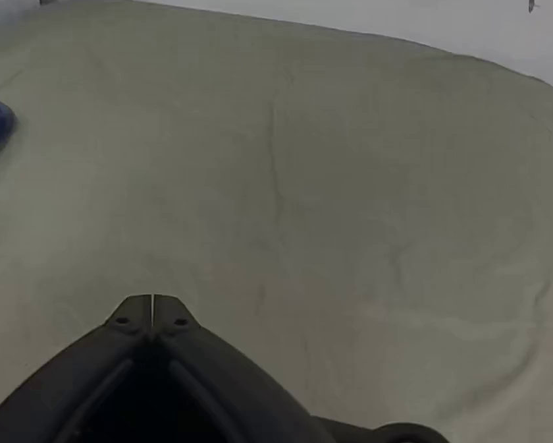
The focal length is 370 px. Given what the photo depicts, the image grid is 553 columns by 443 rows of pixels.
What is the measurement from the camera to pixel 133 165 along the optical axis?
0.365m

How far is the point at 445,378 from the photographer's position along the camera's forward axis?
0.252m

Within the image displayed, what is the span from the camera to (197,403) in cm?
7.6

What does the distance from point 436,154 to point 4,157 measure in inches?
20.69

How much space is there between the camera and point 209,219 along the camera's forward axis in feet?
1.076

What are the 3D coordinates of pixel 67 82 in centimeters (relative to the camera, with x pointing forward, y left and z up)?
(48.2, 31.7, 20.9)

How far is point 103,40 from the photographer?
0.631 meters

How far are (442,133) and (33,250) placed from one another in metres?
0.520

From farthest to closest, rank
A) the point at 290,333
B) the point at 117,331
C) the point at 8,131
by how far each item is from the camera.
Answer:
the point at 8,131
the point at 290,333
the point at 117,331

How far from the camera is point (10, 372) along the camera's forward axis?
0.195 metres

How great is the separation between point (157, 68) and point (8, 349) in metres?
0.486

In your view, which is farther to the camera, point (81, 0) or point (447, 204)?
point (81, 0)

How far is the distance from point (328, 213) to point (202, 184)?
4.85 inches

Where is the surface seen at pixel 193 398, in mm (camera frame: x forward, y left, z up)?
(77, 15, -39)

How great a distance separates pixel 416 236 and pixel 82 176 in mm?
333

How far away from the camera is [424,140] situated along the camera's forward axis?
1.579 ft

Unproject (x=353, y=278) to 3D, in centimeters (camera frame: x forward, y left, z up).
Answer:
(30.6, -6.4, -4.7)

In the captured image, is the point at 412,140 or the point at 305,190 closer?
the point at 305,190

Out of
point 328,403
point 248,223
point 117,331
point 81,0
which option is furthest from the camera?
point 81,0

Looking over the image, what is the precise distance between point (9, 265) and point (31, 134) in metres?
0.207

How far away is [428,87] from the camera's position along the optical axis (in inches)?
24.82

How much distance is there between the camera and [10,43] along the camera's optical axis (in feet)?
1.926

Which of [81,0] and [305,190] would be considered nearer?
[305,190]
